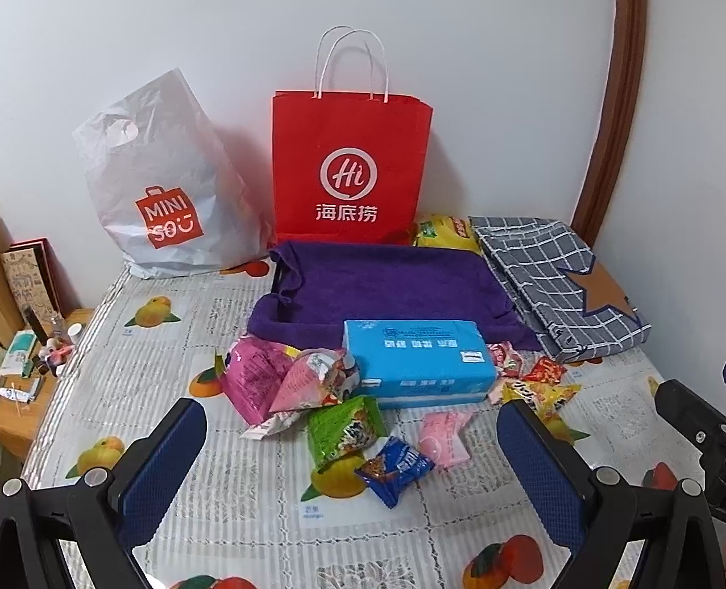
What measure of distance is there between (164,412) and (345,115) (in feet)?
1.449

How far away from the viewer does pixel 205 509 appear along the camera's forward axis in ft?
0.784

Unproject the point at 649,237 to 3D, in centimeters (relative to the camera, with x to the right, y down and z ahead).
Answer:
(59.7, -12.2, 53.8)

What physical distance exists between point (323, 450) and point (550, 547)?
0.787 ft

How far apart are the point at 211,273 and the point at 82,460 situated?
1.159ft

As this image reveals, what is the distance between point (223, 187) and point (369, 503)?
43.7 cm

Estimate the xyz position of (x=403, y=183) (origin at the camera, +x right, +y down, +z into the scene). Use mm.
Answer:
(64, -171, 519)

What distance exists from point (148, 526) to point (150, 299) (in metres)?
0.481

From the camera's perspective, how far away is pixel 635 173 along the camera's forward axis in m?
0.552

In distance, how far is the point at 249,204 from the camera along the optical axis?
524 millimetres

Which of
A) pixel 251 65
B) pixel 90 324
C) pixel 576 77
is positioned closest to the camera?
pixel 90 324

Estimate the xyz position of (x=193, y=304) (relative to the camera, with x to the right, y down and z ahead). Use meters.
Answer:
(-0.243, 0.014, 0.460)

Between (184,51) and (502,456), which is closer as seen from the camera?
(502,456)

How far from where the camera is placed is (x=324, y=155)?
1.578ft

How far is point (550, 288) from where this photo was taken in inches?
21.12

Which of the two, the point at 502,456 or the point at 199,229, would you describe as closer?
the point at 502,456

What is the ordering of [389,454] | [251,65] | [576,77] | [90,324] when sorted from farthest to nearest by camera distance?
[576,77]
[251,65]
[90,324]
[389,454]

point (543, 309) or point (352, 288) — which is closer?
point (543, 309)

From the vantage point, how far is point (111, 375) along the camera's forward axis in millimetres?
337

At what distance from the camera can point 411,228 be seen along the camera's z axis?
580 mm

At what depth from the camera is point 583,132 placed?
1.975 ft

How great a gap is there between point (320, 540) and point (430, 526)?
9.4 cm

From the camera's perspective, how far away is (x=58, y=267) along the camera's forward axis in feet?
1.984
